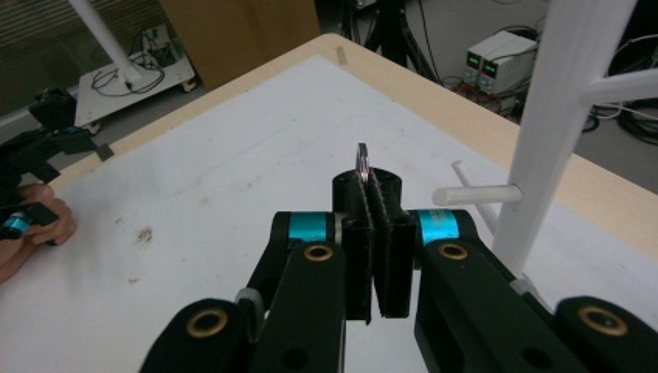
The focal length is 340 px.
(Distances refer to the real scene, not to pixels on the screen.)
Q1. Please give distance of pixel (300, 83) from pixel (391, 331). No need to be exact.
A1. 382 millimetres.

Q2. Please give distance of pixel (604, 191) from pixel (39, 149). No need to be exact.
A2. 554 millimetres.

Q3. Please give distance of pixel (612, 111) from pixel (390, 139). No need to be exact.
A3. 1371 millimetres.

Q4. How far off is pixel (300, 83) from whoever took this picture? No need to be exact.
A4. 513 millimetres.

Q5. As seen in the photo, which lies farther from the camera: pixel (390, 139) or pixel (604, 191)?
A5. Pixel (390, 139).

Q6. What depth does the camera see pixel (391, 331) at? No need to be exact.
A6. 253 millimetres.

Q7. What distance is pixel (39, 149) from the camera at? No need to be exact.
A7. 346 millimetres.

